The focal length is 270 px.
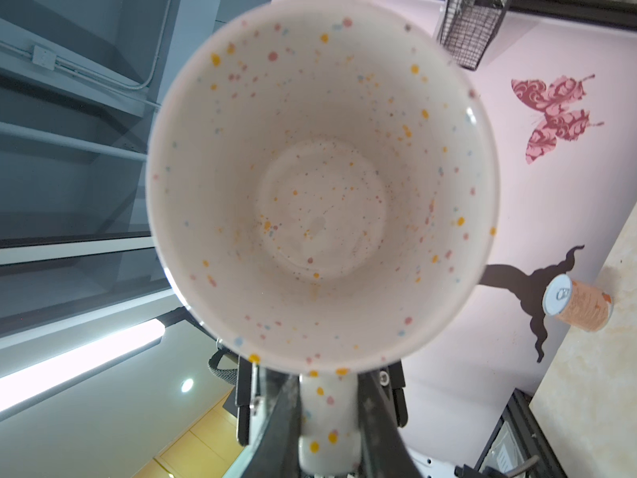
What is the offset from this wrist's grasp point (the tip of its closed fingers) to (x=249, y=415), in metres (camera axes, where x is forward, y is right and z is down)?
(0.069, -0.044, 0.052)

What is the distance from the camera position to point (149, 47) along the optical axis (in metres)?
1.921

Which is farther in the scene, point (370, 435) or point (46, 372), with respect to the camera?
point (46, 372)

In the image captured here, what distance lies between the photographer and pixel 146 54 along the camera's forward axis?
193.7 cm

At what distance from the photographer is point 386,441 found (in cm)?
6.2

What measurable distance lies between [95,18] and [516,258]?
2.836m

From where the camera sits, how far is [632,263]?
16.35 inches

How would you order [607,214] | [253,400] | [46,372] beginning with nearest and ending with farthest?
[253,400], [607,214], [46,372]

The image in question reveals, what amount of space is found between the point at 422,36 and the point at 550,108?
704mm

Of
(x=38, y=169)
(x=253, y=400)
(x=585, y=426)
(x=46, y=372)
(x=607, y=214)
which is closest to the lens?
(x=253, y=400)

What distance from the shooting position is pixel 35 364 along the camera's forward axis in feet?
1.887

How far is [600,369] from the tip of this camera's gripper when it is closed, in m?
0.552

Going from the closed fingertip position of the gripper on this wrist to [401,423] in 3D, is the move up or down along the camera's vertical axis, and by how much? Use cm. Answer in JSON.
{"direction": "down", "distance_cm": 5.6}

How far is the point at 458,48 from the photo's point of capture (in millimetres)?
557

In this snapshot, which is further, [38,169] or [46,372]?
[38,169]

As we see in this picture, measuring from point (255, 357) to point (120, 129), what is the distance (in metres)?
2.656

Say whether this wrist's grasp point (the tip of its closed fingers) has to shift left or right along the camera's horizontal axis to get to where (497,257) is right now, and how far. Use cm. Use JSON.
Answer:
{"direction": "right", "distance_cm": 41.0}

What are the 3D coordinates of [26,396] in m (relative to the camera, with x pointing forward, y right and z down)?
(0.533, -0.541, 0.274)

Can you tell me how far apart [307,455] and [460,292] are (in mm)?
61

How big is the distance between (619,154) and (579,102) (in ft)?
0.407

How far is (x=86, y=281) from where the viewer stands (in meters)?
2.276

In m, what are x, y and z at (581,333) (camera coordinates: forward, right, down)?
(0.468, 0.476, 0.159)

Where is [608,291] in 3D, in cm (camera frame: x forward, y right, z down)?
(44.3, 50.0, 8.4)

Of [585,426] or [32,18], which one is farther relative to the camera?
[32,18]

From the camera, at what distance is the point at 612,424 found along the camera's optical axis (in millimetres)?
358

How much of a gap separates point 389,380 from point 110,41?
284.1 centimetres

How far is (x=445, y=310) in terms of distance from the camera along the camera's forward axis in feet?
0.220
